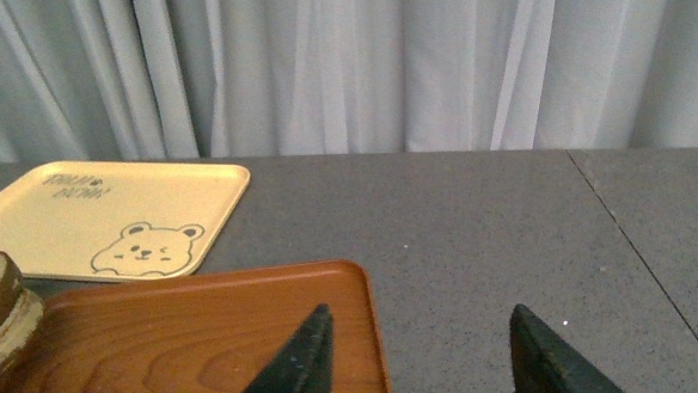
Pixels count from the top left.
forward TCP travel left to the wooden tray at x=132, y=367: 19 cm.
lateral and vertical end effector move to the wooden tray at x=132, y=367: Left 21 cm and down 23 cm.
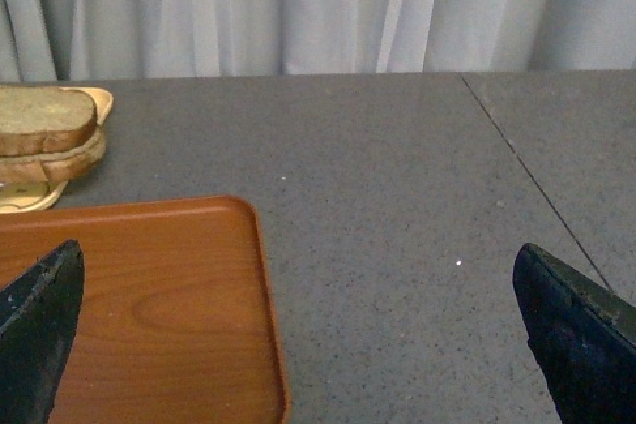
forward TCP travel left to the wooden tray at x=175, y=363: 15 cm.
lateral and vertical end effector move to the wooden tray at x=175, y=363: Left 6 cm and down 23 cm.
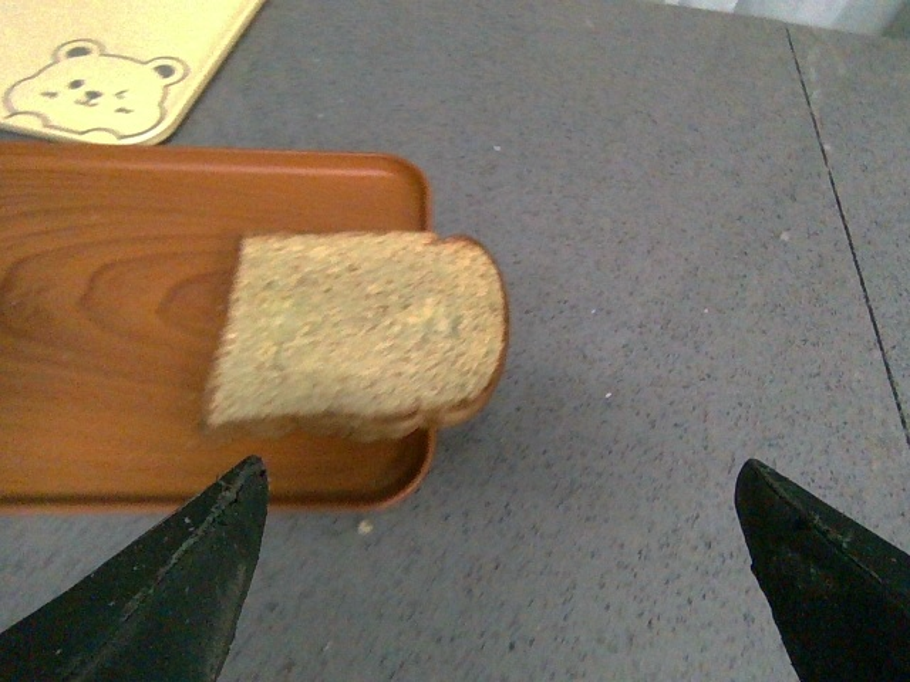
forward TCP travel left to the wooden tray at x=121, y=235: 24 cm.
